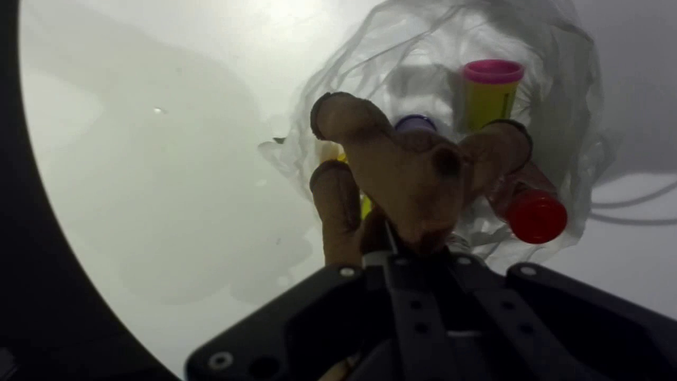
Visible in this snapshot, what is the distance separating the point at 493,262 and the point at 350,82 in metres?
0.230

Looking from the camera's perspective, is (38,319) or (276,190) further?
(38,319)

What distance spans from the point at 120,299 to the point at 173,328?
8.7cm

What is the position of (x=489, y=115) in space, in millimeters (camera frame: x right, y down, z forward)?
(134, -70, 348)

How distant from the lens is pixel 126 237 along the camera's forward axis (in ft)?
1.671

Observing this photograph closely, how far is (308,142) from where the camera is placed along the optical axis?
1.187ft

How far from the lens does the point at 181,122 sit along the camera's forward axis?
1.402 feet

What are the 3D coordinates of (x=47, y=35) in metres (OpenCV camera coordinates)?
(-0.301, -0.162, 0.399)

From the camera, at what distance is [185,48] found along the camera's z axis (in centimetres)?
39.0

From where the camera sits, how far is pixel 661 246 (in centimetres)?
42.9

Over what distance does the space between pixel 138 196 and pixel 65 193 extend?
0.319ft

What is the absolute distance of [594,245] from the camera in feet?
1.439

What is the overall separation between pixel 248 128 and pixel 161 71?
0.345 ft

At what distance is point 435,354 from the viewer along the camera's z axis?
7.9 centimetres

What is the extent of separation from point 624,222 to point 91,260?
0.664m

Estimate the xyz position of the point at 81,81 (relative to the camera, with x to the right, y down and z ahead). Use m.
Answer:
(-0.279, -0.120, 0.418)

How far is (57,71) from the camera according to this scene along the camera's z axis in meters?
0.416

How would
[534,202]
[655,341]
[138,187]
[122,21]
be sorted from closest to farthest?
[655,341] → [534,202] → [122,21] → [138,187]

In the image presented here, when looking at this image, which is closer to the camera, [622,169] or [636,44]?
[636,44]

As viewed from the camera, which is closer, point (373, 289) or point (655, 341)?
point (655, 341)

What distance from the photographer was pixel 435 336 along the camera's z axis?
8.6 cm

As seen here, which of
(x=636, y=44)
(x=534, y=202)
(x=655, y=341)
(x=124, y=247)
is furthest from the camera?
(x=124, y=247)
